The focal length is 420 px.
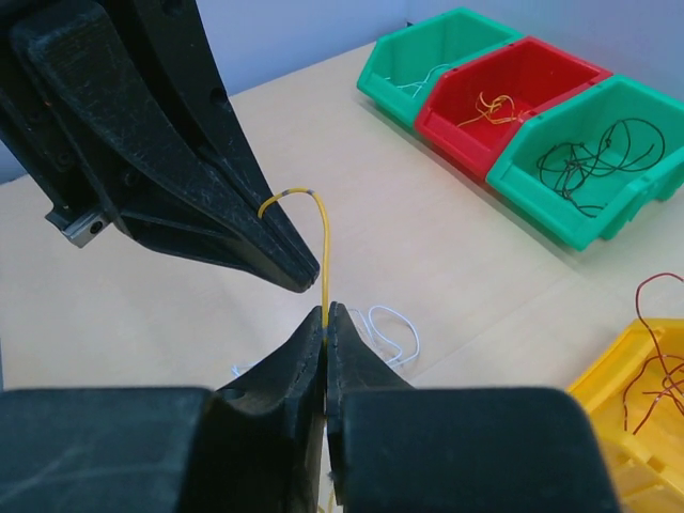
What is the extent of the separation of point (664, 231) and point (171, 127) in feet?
1.52

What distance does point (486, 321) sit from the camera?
365mm

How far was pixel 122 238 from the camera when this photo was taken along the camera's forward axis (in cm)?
46.4

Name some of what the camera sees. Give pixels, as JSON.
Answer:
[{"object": "white cable", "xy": [390, 326]}]

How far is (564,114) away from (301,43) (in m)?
0.45

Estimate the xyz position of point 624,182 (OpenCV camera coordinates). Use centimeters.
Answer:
(30.2, -8.3, 45.0)

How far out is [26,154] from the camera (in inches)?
5.42

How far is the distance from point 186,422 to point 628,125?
545 mm

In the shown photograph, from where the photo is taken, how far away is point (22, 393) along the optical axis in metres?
0.03

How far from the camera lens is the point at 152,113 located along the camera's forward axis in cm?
12.9

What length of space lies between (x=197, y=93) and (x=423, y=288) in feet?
0.96

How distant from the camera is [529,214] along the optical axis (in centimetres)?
43.8

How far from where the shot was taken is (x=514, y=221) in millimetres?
433

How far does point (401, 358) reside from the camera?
351 mm

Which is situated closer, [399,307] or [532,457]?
[532,457]

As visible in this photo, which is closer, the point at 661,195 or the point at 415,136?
the point at 661,195

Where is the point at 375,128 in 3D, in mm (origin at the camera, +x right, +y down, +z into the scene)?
(41, -169, 550)

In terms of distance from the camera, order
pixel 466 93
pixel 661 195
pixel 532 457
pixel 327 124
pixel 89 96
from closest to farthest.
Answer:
1. pixel 532 457
2. pixel 89 96
3. pixel 661 195
4. pixel 466 93
5. pixel 327 124
